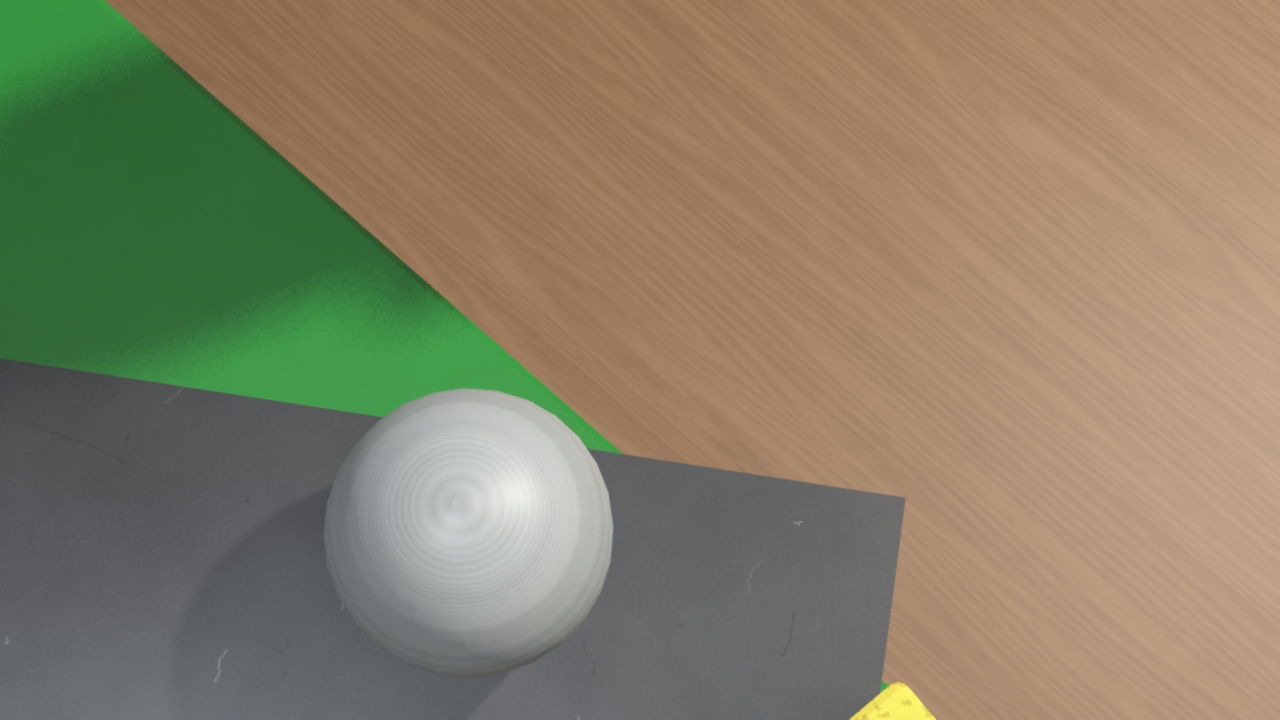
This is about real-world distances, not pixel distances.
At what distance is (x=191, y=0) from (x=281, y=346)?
2.515ft

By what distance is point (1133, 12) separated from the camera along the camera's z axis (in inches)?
51.93

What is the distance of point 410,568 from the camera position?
51.7cm

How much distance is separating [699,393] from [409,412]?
2.403 feet

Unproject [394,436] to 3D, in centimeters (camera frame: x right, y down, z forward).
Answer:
(-5.5, 1.7, 52.9)

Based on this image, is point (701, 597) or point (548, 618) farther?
point (701, 597)

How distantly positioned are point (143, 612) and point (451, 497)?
0.105m

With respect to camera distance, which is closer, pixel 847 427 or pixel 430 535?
pixel 430 535

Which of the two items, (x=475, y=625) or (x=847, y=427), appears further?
(x=847, y=427)

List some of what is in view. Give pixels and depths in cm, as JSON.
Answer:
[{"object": "ball", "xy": [468, 532], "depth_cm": 51.5}]

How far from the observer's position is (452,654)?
52.8 cm

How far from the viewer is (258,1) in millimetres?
1318

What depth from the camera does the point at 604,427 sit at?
4.127ft

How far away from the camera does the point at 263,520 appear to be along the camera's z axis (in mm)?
583

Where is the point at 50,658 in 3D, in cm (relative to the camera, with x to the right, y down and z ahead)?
(-14.3, 7.2, 57.4)

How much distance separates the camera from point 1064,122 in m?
1.302

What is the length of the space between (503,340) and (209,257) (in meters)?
0.670

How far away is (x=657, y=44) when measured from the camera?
131.3 centimetres
